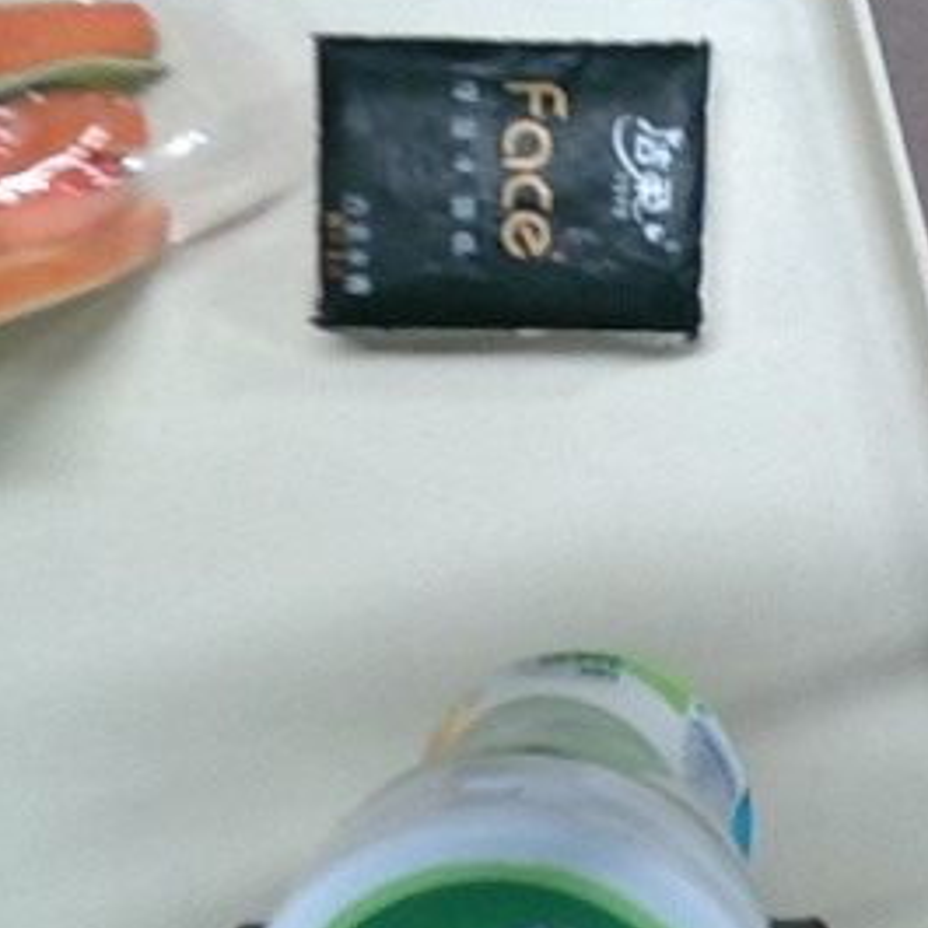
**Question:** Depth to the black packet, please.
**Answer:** ~24.6 cm

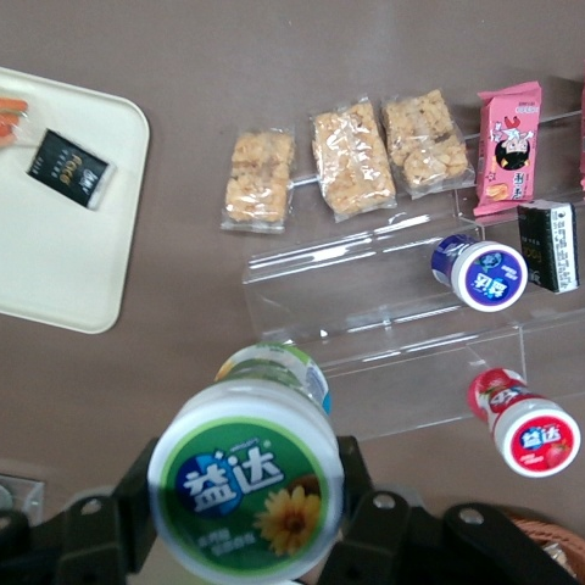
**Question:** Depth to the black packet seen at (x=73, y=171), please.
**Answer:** ~48.7 cm

